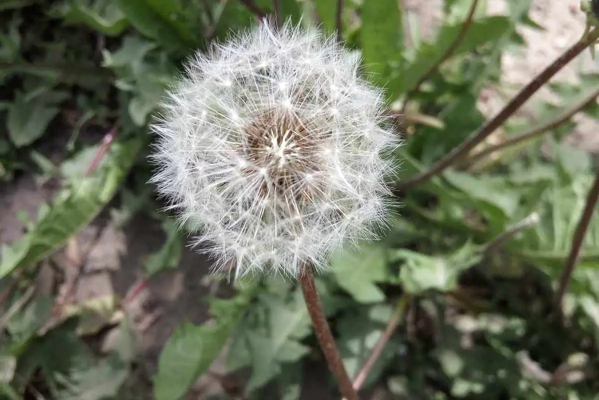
(1) How far is the bare stem at (381,343) from me, looking through this camera?
Solution: 214 millimeters
